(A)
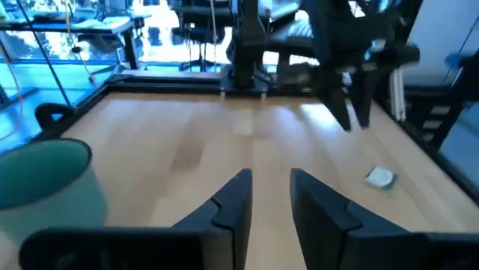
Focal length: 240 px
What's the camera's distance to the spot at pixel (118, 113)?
558 mm
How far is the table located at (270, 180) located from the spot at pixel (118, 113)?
393 mm
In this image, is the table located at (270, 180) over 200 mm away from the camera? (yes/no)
yes
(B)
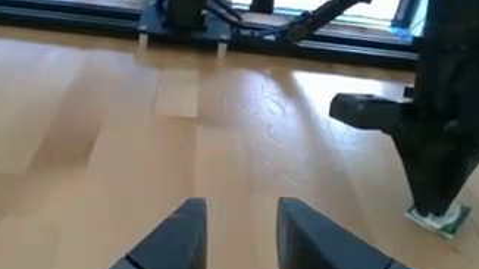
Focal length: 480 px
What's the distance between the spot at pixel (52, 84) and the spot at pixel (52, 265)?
262 mm
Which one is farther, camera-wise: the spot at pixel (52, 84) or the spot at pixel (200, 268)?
the spot at pixel (52, 84)
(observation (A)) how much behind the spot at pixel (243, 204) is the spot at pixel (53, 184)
236 mm
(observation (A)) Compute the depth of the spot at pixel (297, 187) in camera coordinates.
91 mm
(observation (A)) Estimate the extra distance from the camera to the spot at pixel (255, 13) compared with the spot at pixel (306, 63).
239 mm
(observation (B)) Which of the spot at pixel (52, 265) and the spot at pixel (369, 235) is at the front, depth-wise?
the spot at pixel (52, 265)
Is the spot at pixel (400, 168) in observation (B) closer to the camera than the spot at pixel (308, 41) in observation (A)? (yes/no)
yes
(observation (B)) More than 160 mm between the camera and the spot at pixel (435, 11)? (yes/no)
yes
